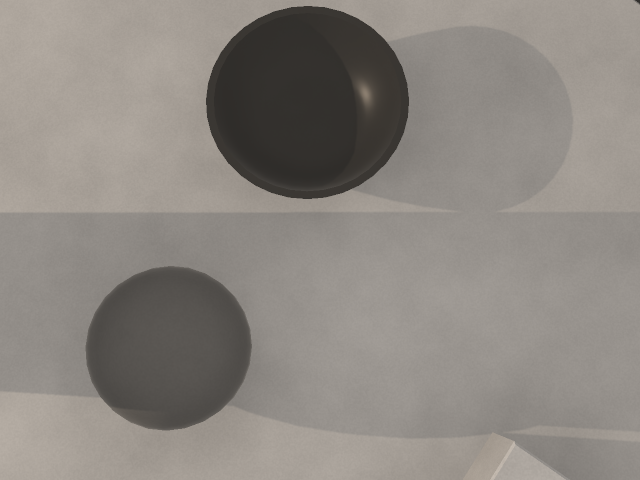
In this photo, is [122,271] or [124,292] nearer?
[124,292]

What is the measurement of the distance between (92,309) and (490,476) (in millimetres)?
162

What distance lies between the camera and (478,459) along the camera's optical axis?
26.2 cm

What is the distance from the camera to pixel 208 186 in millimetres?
286

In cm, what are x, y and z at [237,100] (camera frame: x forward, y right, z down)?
(28.0, -3.3, -5.6)

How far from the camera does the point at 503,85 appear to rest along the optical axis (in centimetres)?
29.3

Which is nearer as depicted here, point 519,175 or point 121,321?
point 121,321

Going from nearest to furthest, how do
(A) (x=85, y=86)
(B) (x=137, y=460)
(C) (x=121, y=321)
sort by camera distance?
(C) (x=121, y=321) < (B) (x=137, y=460) < (A) (x=85, y=86)

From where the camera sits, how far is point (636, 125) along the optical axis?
0.29m

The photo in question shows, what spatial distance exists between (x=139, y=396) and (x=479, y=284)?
13.7 centimetres

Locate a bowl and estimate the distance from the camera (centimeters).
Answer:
(307,102), 28.8 centimeters

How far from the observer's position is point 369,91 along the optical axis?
28.3 centimetres

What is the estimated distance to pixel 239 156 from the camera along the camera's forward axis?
0.881ft

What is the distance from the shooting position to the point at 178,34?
29.7 centimetres

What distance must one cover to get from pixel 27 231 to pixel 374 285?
14.2 centimetres

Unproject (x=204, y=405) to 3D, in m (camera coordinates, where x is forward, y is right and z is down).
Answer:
(0.229, -0.038, 0.054)

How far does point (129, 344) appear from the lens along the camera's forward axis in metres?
0.22

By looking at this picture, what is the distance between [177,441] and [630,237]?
19.6 cm
